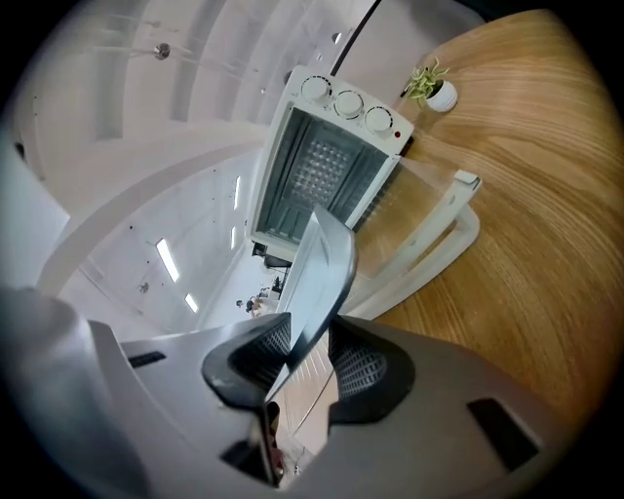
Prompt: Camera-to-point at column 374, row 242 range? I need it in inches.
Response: 10.6 inches.

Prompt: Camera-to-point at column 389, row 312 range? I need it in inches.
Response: 6.9 inches.

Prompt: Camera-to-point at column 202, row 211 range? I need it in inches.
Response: 141.3 inches.

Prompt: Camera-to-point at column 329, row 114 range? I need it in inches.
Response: 8.3 inches.

